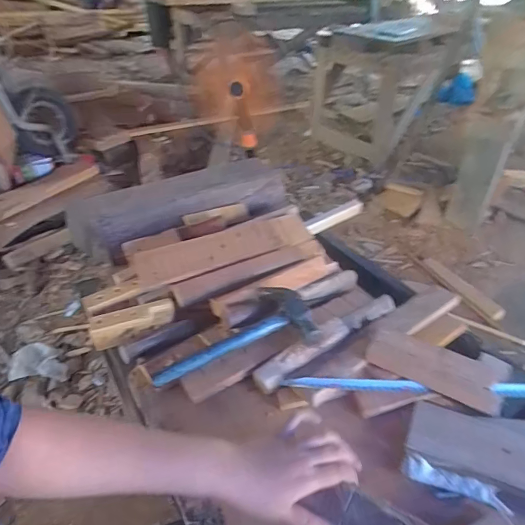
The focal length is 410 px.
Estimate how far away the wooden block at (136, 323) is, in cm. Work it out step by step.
Opposite edges: (89, 336), (175, 312)
Physical span ≈ 13.7 cm
Apparent span = √((175 - 89)² + (336 - 312)²) = 89 px
Depth = focal length · physical span / apparent span = 410 · 13.7 / 89 = 63.1 cm
